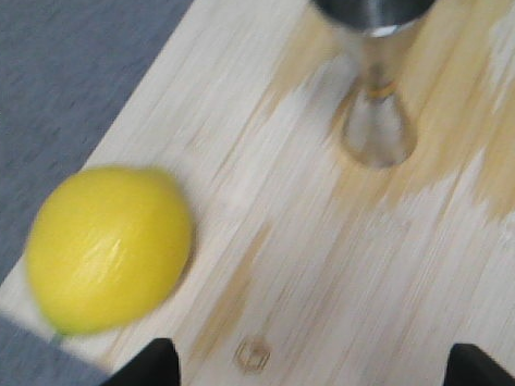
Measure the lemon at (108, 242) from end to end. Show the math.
Physical size ~ 6.7 cm
Edge pixels: (91, 168), (127, 322)
Apparent size = sqrt((127 - 91)**2 + (322 - 168)**2) = 158 px
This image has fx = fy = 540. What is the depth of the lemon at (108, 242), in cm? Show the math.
Distance from the camera = focal length * physical size / apparent size = 540 * 6.7 / 158 = 22.9 cm
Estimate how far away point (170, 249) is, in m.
0.228
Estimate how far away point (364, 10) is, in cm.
18.5
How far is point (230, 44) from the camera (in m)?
0.321
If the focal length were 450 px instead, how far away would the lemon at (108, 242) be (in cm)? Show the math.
Distance from the camera = focal length * physical size / apparent size = 450 * 6.7 / 158 = 19.1 cm
